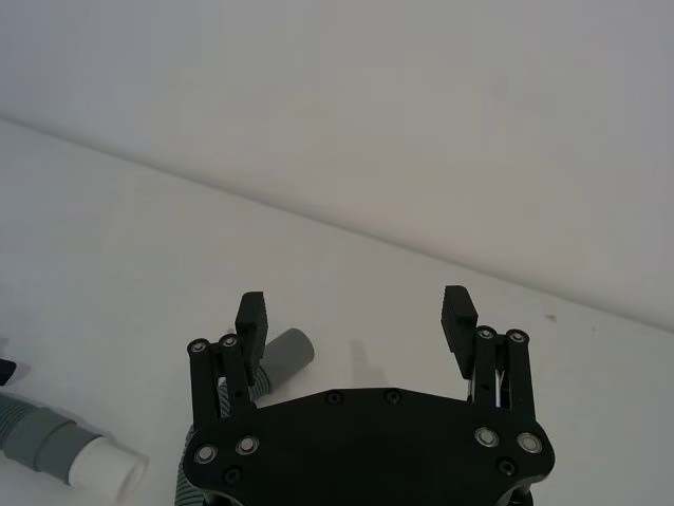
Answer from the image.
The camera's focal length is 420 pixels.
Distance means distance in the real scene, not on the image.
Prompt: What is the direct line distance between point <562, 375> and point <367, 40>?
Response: 31.6 centimeters

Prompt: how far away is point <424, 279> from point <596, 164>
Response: 17.3 centimeters

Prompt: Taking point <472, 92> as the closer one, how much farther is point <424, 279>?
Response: 6.4 centimeters

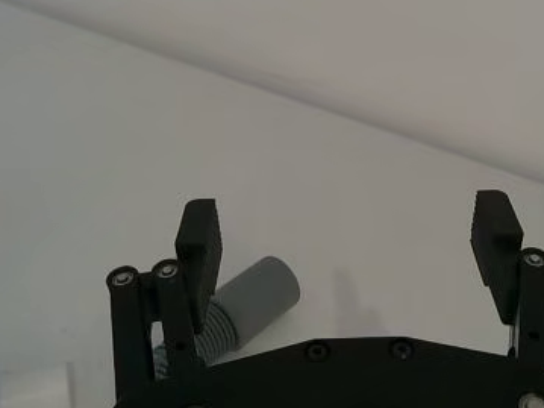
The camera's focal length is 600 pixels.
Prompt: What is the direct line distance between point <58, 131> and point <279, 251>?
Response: 16.6 centimeters

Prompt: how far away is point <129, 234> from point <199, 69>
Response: 16.7 centimeters

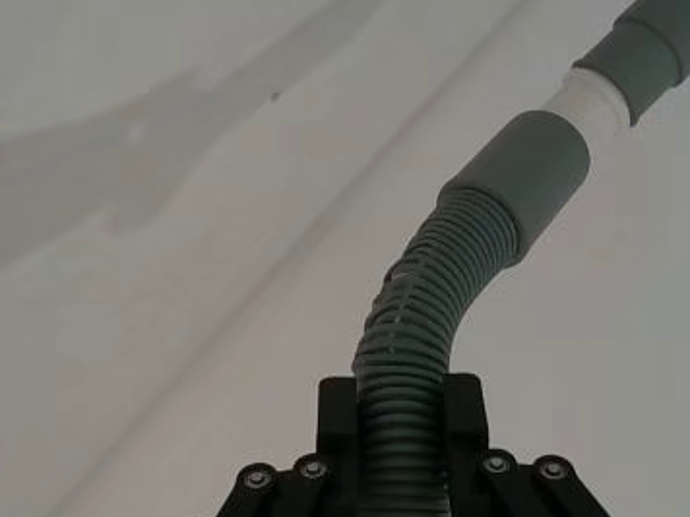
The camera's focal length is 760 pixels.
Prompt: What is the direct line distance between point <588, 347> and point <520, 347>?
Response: 4.3 centimeters

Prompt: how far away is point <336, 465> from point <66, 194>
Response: 11.5 centimeters

